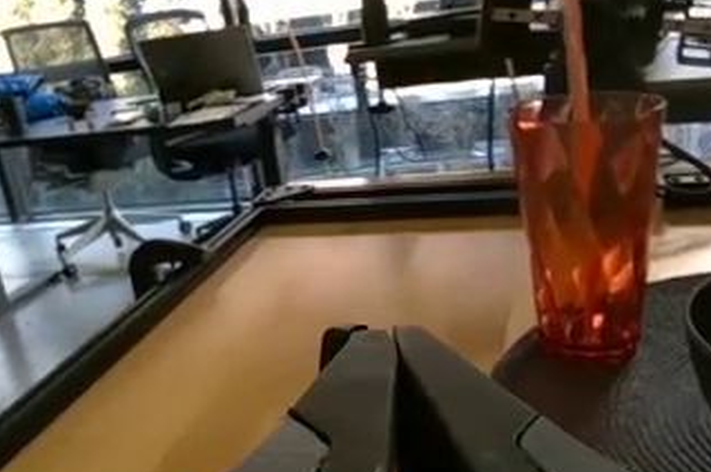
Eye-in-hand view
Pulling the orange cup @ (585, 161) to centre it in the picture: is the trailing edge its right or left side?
right
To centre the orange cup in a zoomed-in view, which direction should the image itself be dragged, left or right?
left
